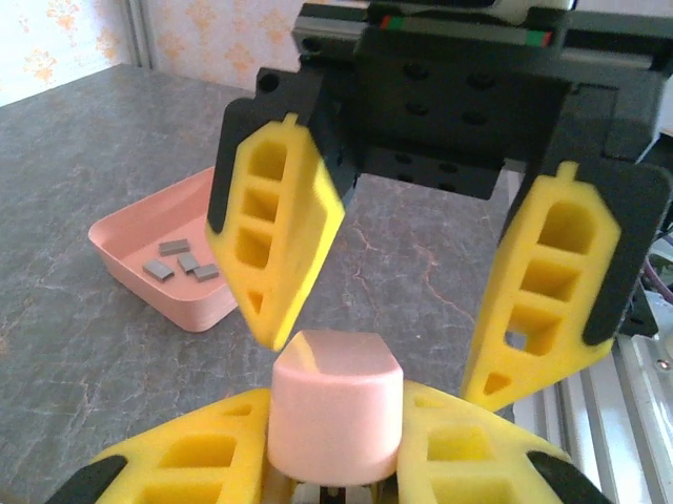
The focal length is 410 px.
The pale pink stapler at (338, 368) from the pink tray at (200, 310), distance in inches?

9.8

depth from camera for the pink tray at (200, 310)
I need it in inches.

11.6

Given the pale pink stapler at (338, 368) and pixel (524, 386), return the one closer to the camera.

pale pink stapler at (338, 368)

